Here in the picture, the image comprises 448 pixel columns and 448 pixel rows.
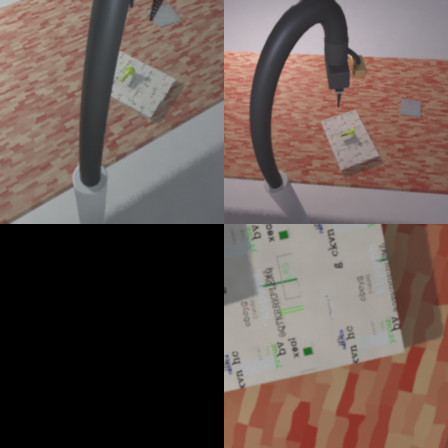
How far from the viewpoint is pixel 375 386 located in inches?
17.88

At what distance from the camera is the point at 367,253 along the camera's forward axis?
42.8 cm

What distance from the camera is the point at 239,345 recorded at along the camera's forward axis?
0.424 metres

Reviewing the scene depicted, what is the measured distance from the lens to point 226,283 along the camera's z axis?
1.372 ft
